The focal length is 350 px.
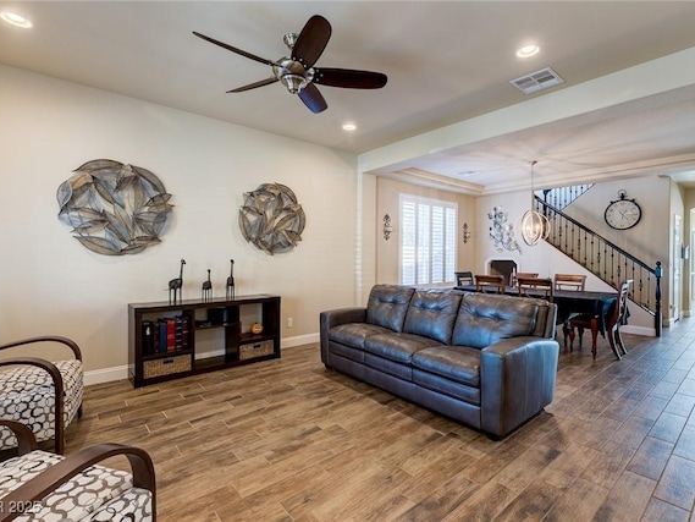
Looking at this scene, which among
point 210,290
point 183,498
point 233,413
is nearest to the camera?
point 183,498

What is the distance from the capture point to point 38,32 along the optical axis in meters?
2.87

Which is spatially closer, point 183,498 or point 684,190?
point 183,498

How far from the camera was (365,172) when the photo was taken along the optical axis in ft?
19.7

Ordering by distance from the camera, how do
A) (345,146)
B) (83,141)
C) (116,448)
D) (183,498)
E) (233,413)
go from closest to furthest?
1. (116,448)
2. (183,498)
3. (233,413)
4. (83,141)
5. (345,146)

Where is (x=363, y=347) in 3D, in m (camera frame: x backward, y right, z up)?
(-3.60, 0.17, -0.89)

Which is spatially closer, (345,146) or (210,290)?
(210,290)

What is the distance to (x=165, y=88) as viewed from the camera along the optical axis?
3761 mm

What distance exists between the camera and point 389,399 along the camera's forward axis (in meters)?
3.34

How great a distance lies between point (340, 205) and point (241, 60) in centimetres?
295

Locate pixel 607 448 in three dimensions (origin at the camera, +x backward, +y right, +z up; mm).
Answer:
(-2428, 1862, -1334)

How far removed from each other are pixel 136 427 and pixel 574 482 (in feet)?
10.4

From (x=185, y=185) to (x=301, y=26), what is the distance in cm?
249

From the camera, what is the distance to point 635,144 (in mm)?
4938

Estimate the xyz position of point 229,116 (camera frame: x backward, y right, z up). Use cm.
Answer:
(-447, -147, 181)

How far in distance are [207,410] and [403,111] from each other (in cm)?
376

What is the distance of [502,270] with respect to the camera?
830 cm

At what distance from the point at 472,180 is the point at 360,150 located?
3.08m

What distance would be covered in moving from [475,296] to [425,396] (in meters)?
1.12

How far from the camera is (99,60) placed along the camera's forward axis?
3.26 m

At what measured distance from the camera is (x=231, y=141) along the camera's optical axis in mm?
4706

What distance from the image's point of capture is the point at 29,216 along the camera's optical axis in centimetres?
352

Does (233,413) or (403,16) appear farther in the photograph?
(233,413)
